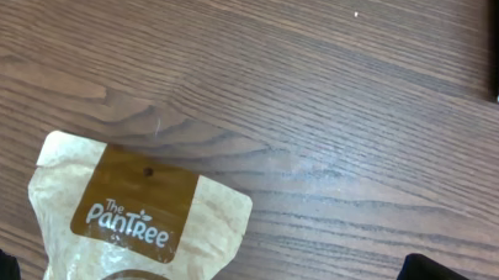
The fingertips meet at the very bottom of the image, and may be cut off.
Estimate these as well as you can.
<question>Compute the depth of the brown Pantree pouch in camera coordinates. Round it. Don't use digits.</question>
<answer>twenty-five centimetres</answer>
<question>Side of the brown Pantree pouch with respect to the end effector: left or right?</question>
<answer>left</answer>
